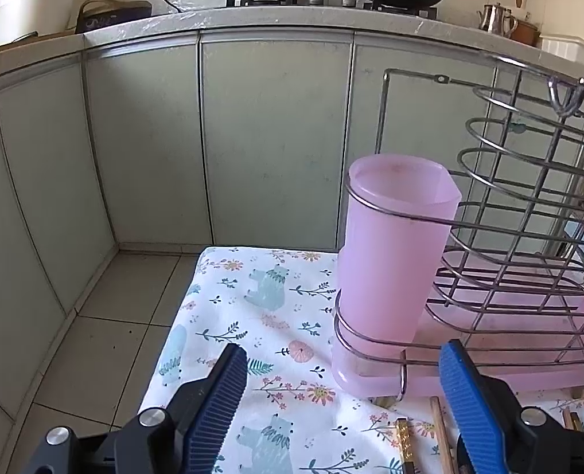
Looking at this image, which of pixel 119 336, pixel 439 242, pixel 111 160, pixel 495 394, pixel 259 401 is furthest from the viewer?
pixel 111 160

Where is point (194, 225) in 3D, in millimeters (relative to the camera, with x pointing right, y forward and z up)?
(-310, 1096, 38)

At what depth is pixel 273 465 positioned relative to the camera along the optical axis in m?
0.196

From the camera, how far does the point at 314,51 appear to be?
2.600ft

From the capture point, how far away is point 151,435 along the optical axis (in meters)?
0.066

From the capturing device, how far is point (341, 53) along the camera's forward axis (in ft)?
2.585

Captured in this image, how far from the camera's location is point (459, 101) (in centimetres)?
81.9

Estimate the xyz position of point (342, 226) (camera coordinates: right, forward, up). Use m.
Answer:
(0.154, 1.066, 0.032)

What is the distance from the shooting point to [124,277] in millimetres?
1079

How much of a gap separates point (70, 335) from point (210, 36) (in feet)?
2.925

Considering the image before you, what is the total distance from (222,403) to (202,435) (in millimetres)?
15

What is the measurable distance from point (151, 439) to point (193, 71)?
934 millimetres

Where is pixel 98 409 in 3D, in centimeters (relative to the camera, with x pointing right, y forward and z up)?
(-47.9, 68.1, -39.7)

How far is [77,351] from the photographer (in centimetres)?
81.1

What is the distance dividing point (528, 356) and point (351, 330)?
0.484 feet

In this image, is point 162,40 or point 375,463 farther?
point 162,40

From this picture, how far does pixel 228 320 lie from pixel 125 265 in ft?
3.228

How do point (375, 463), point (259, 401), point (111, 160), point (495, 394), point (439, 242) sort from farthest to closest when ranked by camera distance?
point (111, 160) → point (259, 401) → point (375, 463) → point (439, 242) → point (495, 394)

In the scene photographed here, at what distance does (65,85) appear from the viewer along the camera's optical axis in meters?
0.758

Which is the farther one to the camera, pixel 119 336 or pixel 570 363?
pixel 119 336

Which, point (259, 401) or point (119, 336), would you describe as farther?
point (119, 336)

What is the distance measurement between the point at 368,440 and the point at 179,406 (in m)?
0.183

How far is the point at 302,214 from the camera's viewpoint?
3.440 ft
